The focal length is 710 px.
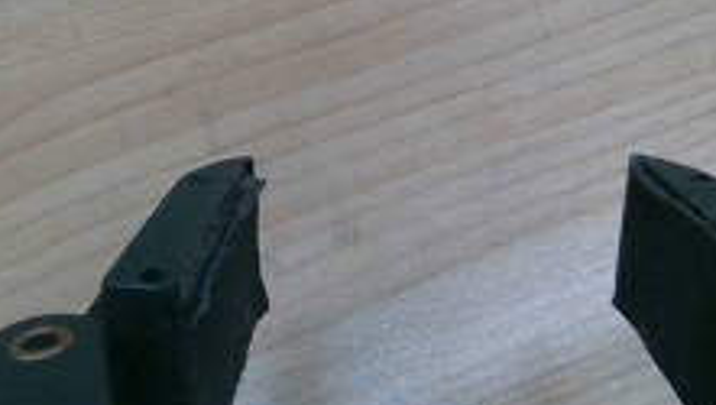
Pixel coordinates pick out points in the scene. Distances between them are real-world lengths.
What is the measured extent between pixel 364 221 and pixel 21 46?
9.8 cm

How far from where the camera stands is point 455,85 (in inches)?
6.39

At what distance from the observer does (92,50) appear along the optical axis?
0.172 metres

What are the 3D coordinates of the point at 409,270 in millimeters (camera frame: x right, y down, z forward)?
(10, 14, 142)

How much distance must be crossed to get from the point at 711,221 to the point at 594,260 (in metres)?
0.062

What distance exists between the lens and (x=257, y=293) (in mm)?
111

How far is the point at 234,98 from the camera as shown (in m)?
0.163

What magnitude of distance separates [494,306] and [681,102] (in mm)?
67

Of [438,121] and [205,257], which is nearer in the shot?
[205,257]

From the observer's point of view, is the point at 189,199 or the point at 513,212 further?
the point at 513,212

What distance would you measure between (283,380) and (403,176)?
49 mm

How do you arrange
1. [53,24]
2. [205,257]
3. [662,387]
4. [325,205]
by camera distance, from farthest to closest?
[53,24] > [325,205] > [662,387] > [205,257]

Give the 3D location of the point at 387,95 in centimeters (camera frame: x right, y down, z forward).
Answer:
(0.7, -2.5, 16.2)

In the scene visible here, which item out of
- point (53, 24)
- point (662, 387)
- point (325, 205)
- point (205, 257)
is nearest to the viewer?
point (205, 257)

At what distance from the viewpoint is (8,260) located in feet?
0.484

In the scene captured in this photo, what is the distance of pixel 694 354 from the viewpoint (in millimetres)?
85

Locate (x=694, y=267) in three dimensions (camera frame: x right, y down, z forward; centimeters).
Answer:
(4.0, 0.8, 8.3)

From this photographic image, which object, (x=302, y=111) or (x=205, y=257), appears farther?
(x=302, y=111)

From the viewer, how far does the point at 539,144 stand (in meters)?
0.155

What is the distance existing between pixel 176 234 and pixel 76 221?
81 millimetres

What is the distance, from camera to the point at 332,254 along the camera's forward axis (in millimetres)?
145

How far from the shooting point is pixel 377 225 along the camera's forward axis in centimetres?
14.7
